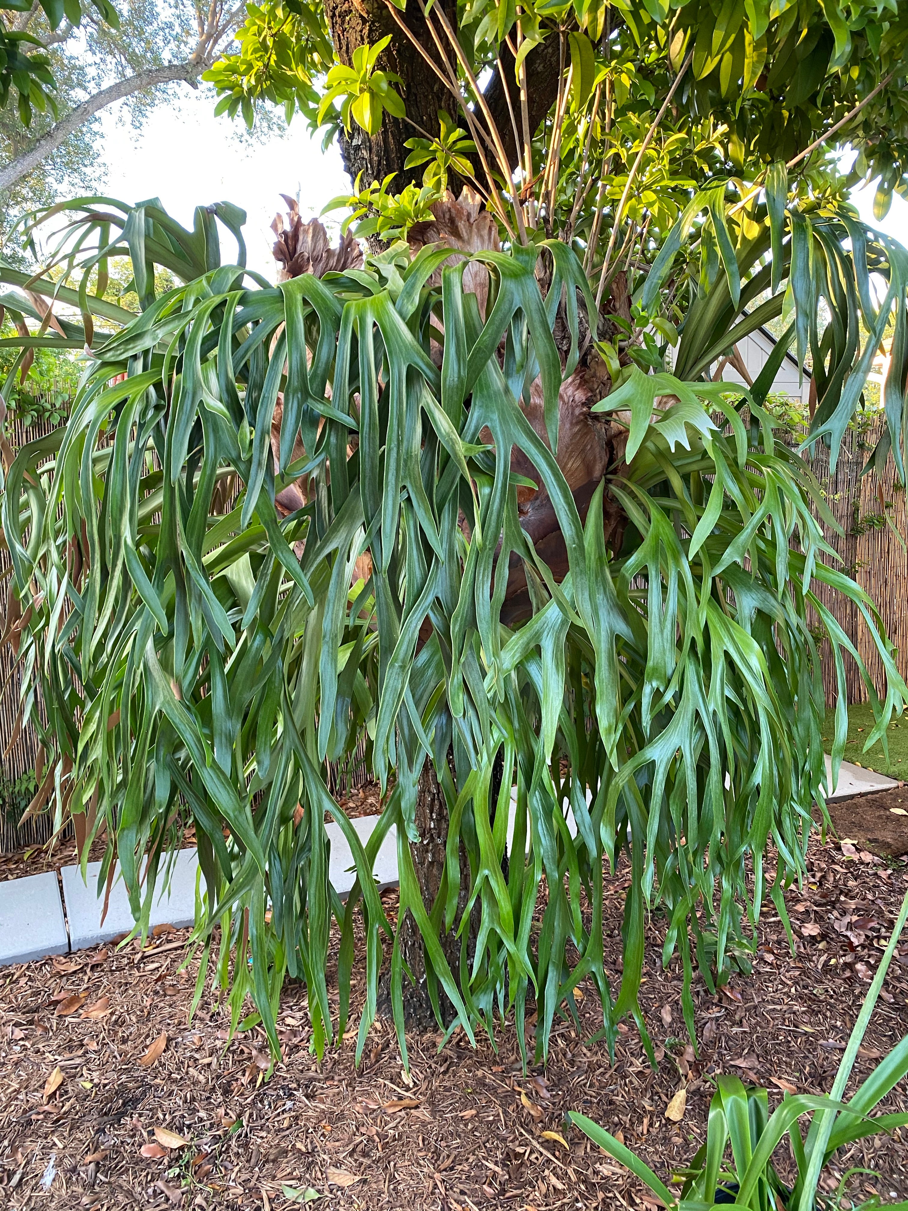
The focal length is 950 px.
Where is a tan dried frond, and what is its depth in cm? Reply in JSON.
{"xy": [309, 246], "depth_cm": 186.5}
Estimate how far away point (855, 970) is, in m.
2.471
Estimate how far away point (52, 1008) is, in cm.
233.5
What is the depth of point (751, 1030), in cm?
223.0
